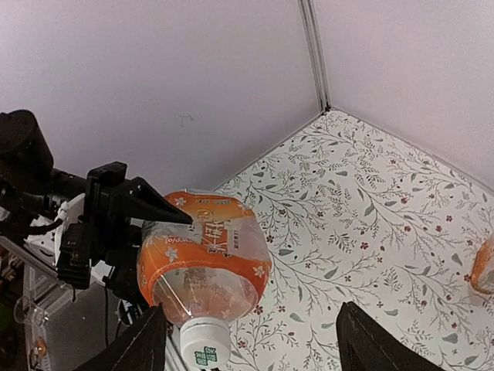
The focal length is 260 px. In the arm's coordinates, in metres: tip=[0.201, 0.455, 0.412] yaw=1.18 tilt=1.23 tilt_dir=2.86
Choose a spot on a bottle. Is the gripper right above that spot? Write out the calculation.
Bottle: pixel (206, 268)
Spot straight below the gripper: (316, 369)
Offset right in the picture ≈ -0.045 m
Offset up in the picture ≈ 0.053 m
Picture right, in the arm's axes = (cos(yaw), sin(yaw)) = (cos(1.18), sin(1.18)) = (0.381, 0.925)
Picture up, in the arm's axes = (-sin(yaw), cos(yaw)) = (-0.925, 0.381)
Move = offset right · picture right + offset up · picture up = -0.045 · (0.381, 0.925) + 0.053 · (-0.925, 0.381) = (-0.066, -0.021) m
Target = tip + move = (0.201, 0.455) + (-0.066, -0.021) = (0.135, 0.434) m
Distance to move = √((-0.066)² + (-0.021)²) = 0.069 m
Lined up (within 0.02 m)? 0.069 ≥ 0.02, so no
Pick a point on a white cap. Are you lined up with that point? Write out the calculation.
White cap: pixel (204, 335)
Spot straight below the gripper: (316, 369)
Offset right in the picture ≈ -0.037 m
Offset up in the picture ≈ 0.002 m
Picture right, in the arm's axes = (cos(yaw), sin(yaw)) = (cos(1.18), sin(1.18)) = (0.381, 0.925)
Picture up, in the arm's axes = (-sin(yaw), cos(yaw)) = (-0.925, 0.381)
Move = offset right · picture right + offset up · picture up = -0.037 · (0.381, 0.925) + 0.002 · (-0.925, 0.381) = (-0.016, -0.033) m
Target = tip + move = (0.201, 0.455) + (-0.016, -0.033) = (0.185, 0.422) m
Distance to move = √((-0.016)² + (-0.033)²) = 0.037 m
Lined up (within 0.02 m)? 0.037 ≥ 0.02, so no
